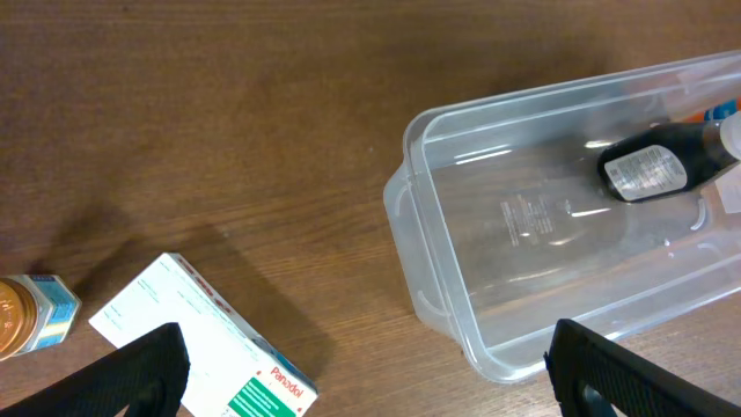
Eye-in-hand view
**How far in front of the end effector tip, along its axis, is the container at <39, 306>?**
2.8 in

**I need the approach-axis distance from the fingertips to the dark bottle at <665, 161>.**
6.8 in

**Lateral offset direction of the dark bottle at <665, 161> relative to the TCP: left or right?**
right

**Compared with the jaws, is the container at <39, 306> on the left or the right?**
left

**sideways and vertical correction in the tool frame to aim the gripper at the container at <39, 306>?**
left by 6.4 in, down by 2.0 in

